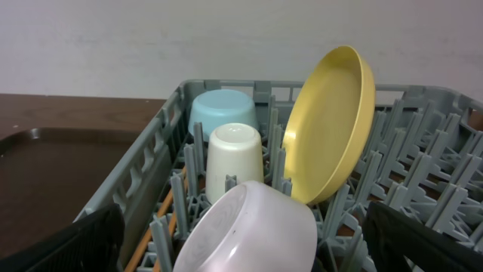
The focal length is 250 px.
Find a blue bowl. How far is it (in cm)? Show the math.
Location: (223, 109)
Edge pixels: (190, 120), (254, 104)
Size in pixels = sqrt((254 - 190)^2 + (120 - 104)^2) = 66 px
True size ≈ 10.2 cm
Depth = focal length * true size / size in pixels = 250 * 10.2 / 66 = 38.6 cm
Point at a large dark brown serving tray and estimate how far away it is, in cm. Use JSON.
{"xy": [52, 166], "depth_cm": 39.1}
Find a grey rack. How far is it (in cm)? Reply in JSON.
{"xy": [430, 181], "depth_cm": 34.7}
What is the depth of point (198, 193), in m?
0.318
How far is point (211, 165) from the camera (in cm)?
27.6
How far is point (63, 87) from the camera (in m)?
0.639
